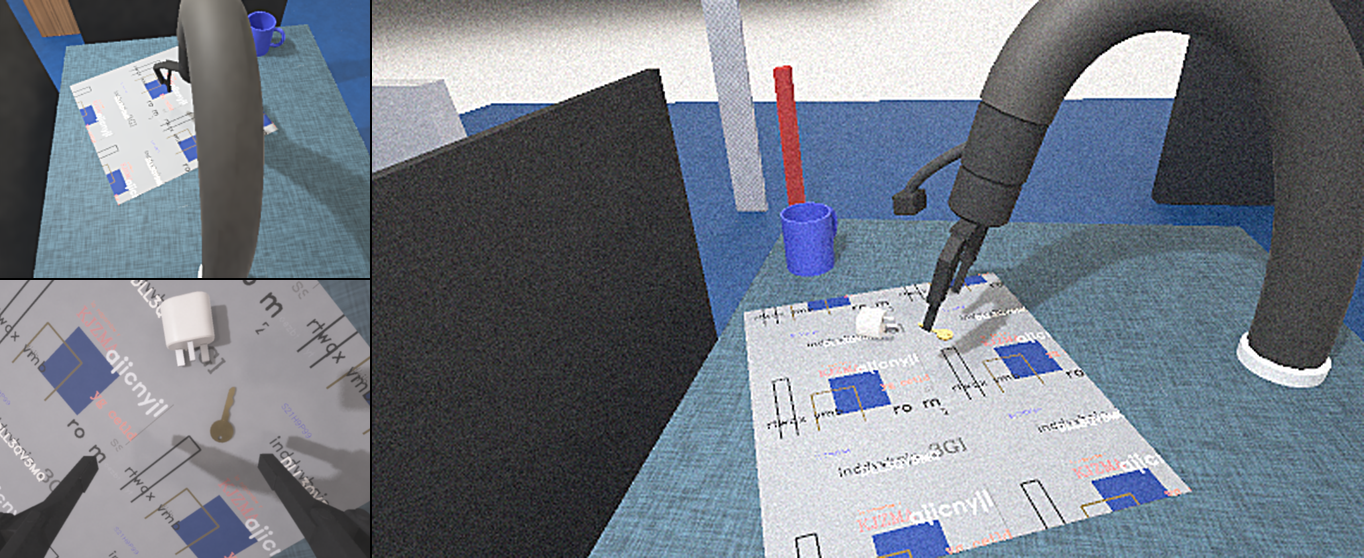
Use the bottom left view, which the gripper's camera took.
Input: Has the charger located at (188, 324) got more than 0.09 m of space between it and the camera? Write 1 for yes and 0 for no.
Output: 1
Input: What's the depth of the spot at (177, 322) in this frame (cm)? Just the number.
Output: 13.9
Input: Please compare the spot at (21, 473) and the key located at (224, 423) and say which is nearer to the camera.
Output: key located at (224, 423)
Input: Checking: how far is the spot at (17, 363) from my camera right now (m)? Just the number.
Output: 0.188
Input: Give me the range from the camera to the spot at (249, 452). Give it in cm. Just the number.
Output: 18.4
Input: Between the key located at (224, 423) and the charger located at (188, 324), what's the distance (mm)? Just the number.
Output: 91
